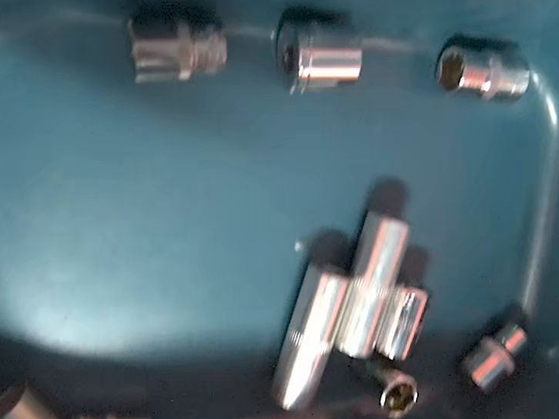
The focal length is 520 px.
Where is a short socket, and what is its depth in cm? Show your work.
Position in the image: (487, 365)
Opposite edges: (472, 382), (522, 329)
Size in pixels = √((522 - 472)² + (382 - 329)²) = 73 px
Actual size ≈ 3.0 cm
Depth = focal length · actual size / size in pixels = 520 · 3.0 / 73 = 21.4 cm
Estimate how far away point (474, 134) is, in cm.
19.9
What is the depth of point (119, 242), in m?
0.16
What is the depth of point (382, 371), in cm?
19.1
